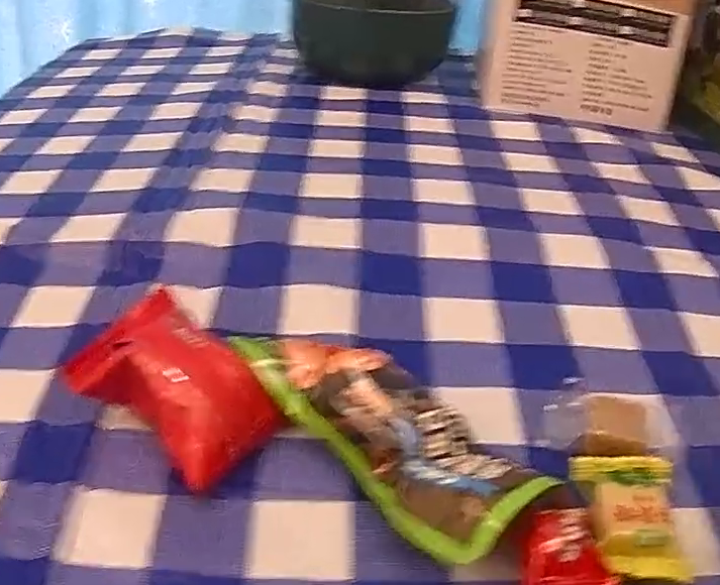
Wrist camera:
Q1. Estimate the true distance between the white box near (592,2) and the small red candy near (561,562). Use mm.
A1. 409 millimeters

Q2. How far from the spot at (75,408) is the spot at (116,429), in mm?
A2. 20 millimeters

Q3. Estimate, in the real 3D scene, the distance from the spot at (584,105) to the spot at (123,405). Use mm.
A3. 399 millimeters

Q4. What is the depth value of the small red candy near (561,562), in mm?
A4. 182 millimeters

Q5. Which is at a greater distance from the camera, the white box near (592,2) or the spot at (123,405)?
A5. the white box near (592,2)

